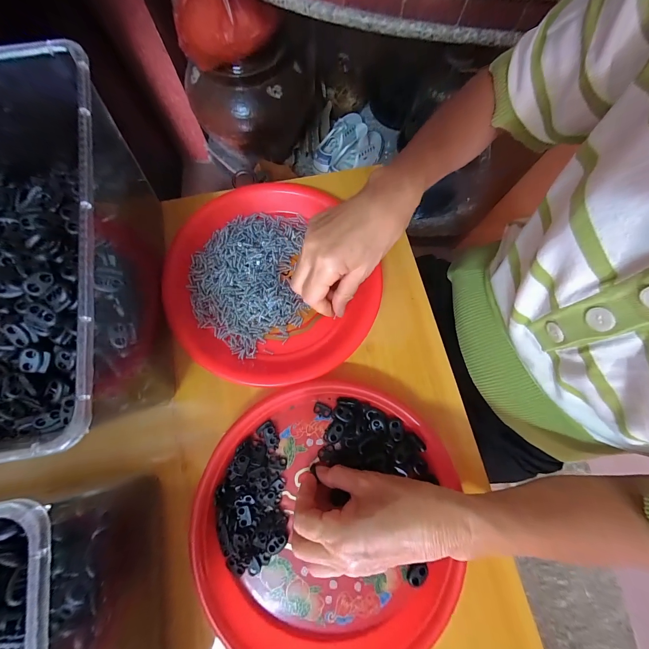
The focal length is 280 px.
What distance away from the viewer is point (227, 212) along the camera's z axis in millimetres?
329

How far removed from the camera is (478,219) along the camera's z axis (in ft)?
2.581

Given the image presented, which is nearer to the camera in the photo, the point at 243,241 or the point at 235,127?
the point at 243,241

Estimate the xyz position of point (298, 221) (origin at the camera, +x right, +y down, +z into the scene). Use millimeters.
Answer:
(-31, -126, 340)

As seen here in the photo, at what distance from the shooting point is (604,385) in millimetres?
210

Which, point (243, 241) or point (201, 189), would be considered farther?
point (201, 189)

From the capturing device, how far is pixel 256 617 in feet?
0.807

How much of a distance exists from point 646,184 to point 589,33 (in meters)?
0.128

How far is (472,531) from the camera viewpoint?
0.637 ft

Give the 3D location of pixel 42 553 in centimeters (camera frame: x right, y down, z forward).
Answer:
(-13.8, 11.2, 13.6)

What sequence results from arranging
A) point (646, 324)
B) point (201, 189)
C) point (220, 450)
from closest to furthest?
1. point (646, 324)
2. point (220, 450)
3. point (201, 189)

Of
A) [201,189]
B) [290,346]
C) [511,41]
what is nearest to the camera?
[290,346]

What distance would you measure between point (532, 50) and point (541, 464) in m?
0.460

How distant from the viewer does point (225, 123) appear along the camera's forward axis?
0.656 meters

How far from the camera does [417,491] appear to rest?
0.676 ft

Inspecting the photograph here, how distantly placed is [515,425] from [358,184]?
14.23 inches

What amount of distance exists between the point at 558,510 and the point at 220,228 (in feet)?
1.387

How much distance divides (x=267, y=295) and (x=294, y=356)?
0.238ft

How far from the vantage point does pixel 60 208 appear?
223 mm

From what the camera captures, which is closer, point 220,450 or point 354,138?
point 220,450

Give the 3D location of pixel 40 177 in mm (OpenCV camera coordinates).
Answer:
(-281, -145, 274)

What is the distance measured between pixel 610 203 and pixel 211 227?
1.150 ft

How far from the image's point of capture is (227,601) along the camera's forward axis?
240mm
